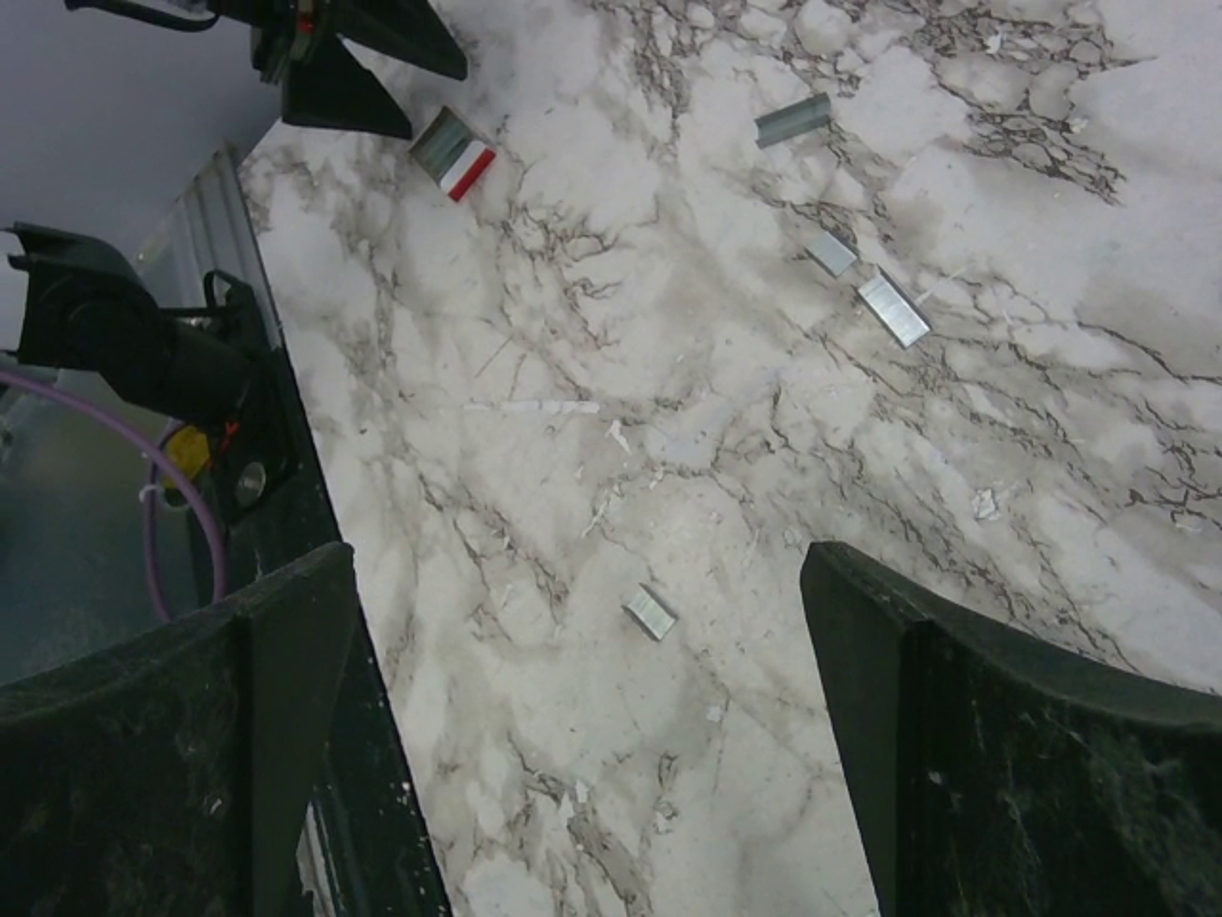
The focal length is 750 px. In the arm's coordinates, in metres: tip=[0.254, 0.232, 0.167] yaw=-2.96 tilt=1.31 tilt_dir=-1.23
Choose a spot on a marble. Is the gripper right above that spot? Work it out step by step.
Marble: pixel (592, 381)
Where the gripper would land: (816, 647)
Offset right in the picture ≈ -0.094 m
Offset up in the picture ≈ 0.135 m
Picture right, in the arm's axes = (cos(yaw), sin(yaw)) = (cos(-2.96), sin(-2.96)) = (-0.984, -0.181)
Picture up, in the arm's axes = (-sin(yaw), cos(yaw)) = (0.181, -0.984)
Move = offset right × picture right + offset up × picture up = -0.094 × (-0.984, -0.181) + 0.135 × (0.181, -0.984) = (0.117, -0.116) m
New position = tip + move = (0.254, 0.232) + (0.117, -0.116) = (0.371, 0.116) m
Distance to move = √(0.117² + (-0.116)²) = 0.165 m
Lined up (within 0.02 m)? 0.165 ≥ 0.02, so no
